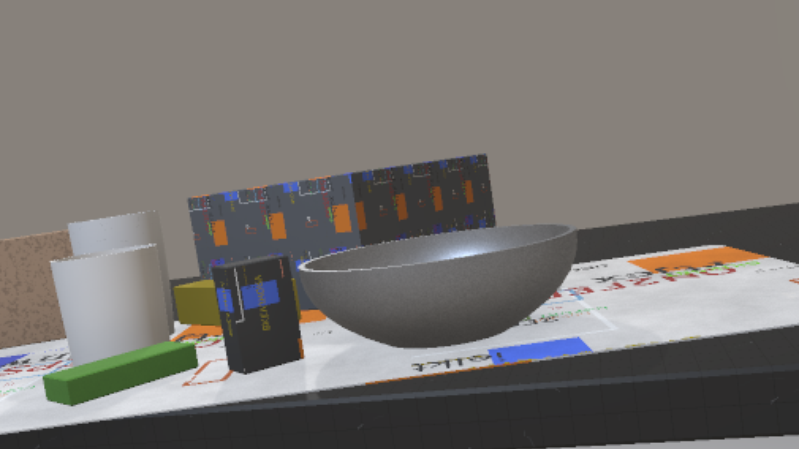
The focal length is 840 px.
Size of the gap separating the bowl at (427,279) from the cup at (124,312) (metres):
0.11
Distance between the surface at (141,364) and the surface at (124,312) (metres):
0.06
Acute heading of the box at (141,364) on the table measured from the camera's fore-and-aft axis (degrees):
45
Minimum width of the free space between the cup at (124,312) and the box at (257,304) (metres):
0.08
